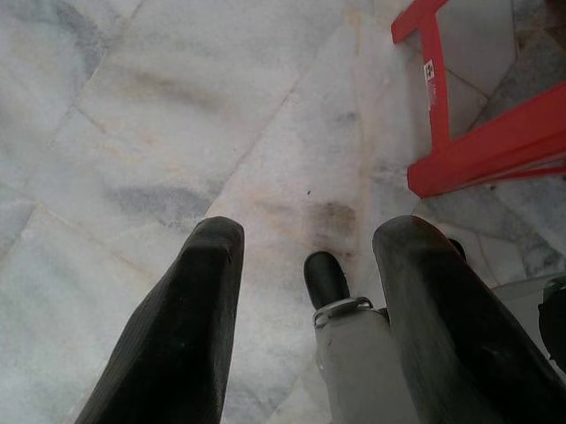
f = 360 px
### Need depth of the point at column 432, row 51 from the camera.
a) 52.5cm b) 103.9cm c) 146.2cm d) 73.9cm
a)

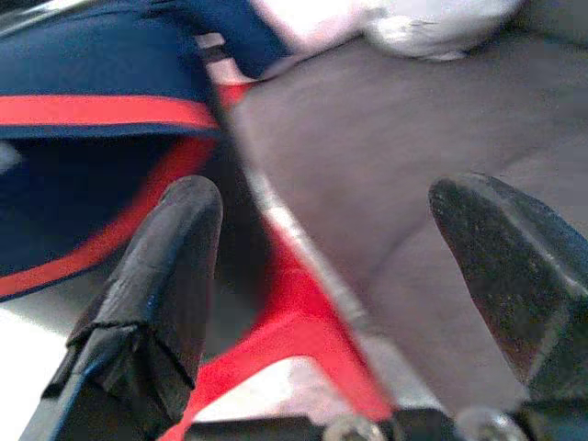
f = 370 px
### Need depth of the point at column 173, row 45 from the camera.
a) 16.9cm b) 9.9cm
a)

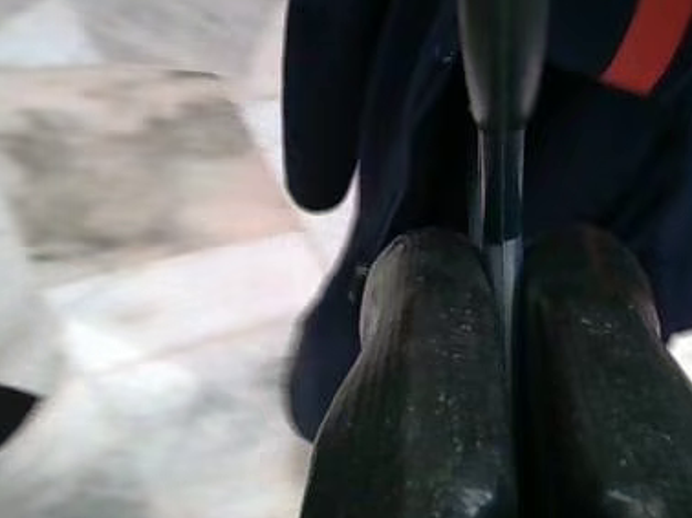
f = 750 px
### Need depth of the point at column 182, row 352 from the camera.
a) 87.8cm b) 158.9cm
a)

